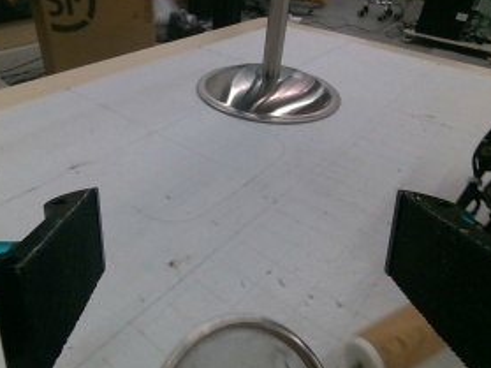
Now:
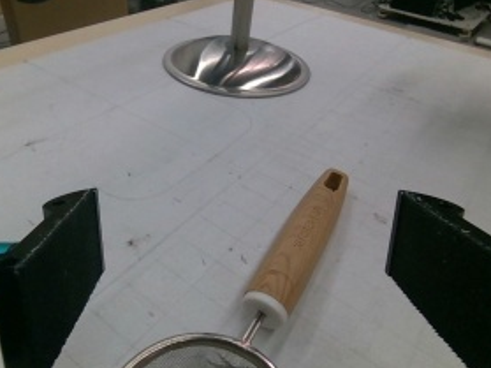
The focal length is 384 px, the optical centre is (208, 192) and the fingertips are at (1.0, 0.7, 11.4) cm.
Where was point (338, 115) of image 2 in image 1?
[370, 141]
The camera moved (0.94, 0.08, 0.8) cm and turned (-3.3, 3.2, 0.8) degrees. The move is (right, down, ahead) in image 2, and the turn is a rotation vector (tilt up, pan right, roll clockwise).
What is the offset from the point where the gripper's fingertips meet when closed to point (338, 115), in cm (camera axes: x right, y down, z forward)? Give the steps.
In image 1: (370, 141)
Lens distortion: small
With the camera's turn undone = (370, 141) rotated by (3.3, -3.2, -0.8) degrees = (346, 118)
Disparity in x = 346 - 338 = 8 px, too small to triangulate
Depth ~ 32.6 cm
Right of the camera ~ 11.2 cm
Down from the camera ~ -6.6 cm
Offset = (right, down, depth) - fingertips = (11.2, -6.6, 32.6) - (1.0, 0.7, 11.4) = (10.2, -7.3, 21.2) cm
Would the fingertips close on that exact spot? no
